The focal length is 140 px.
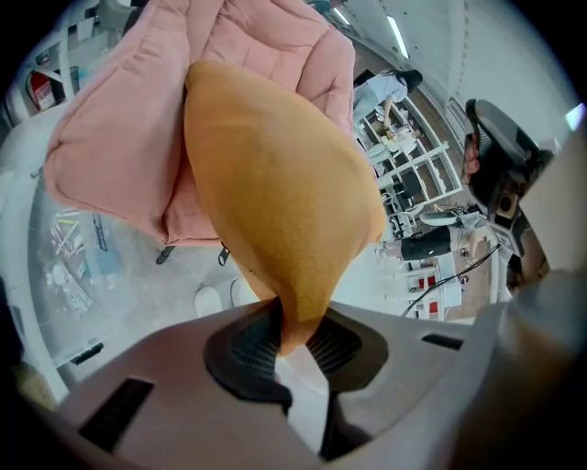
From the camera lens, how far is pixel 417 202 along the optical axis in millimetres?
2804

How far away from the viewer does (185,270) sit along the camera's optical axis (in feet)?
1.76

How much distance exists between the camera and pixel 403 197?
273.4 centimetres

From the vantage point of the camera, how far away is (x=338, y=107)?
0.37 meters

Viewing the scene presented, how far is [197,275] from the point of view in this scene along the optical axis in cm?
56.4

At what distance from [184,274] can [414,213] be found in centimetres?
423.9

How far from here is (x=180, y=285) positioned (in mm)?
506

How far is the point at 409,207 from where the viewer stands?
274.3 centimetres

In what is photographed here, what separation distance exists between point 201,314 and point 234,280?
22.7cm

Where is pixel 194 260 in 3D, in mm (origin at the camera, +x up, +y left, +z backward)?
(-130, 464, -577)

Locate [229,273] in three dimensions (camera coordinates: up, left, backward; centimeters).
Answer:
(-20.4, 31.6, -65.5)

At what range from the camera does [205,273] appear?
590 millimetres

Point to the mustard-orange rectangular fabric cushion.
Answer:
(275, 184)

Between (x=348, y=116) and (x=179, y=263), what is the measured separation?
3.025 ft
